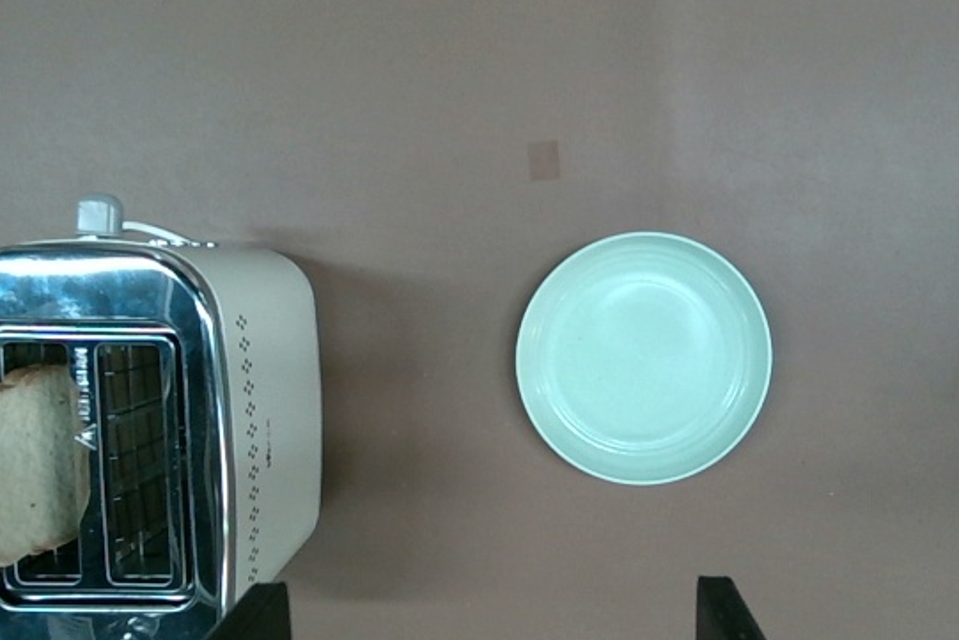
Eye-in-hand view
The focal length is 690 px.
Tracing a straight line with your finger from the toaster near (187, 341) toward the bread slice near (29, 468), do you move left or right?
Left.
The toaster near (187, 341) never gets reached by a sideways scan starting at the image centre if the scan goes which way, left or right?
Right.
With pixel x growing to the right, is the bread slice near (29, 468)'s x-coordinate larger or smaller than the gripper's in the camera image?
Smaller.
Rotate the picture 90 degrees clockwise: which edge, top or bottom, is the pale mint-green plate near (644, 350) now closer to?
Bottom.
